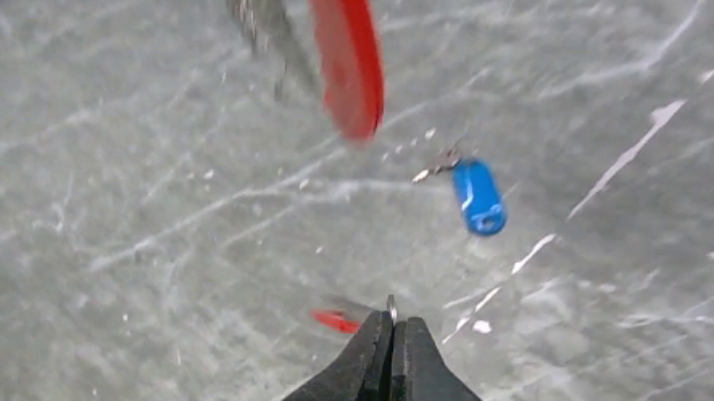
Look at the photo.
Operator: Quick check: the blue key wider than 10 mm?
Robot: yep
